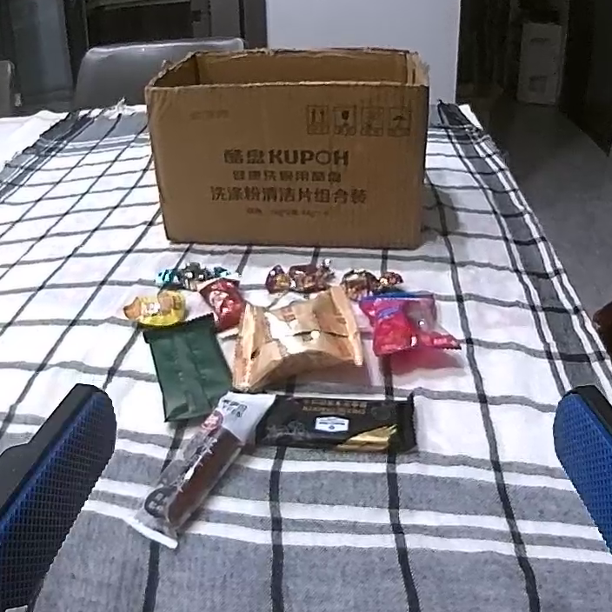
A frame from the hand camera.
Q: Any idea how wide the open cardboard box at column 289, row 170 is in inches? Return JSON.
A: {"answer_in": 9.2}
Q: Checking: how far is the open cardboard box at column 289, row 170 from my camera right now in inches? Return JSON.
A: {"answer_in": 17.5}
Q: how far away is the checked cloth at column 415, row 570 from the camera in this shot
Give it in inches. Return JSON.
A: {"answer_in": 8.6}
